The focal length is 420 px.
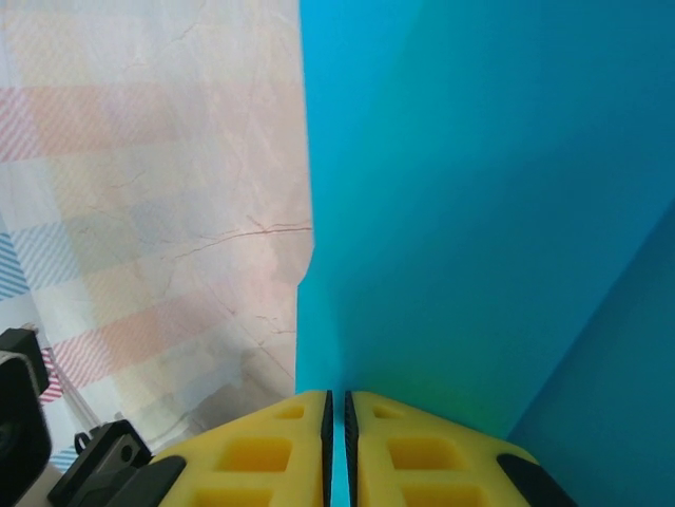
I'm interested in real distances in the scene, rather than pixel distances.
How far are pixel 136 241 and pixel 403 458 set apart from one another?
0.15 metres

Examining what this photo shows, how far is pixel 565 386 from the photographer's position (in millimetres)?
59

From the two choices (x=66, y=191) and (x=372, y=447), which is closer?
(x=372, y=447)

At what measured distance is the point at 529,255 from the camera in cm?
5.5

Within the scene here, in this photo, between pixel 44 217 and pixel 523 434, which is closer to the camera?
pixel 523 434

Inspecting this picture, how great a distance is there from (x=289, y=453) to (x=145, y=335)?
175 mm

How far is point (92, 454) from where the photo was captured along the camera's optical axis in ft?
0.50

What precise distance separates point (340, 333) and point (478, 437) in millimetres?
35

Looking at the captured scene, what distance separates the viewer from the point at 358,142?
0.237 ft

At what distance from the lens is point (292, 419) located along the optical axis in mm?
74

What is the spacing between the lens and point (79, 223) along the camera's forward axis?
0.789ft

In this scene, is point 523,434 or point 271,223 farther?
point 271,223

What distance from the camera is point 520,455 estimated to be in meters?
0.06

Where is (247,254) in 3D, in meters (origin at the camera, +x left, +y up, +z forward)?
(0.024, 0.000, 0.117)

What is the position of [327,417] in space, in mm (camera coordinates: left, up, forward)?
(1, -31, 80)

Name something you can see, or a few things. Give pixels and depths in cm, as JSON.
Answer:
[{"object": "paper", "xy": [475, 211], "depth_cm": 5.9}]

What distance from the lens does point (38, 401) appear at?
11.5 centimetres

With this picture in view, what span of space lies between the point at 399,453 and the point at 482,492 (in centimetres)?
1.7
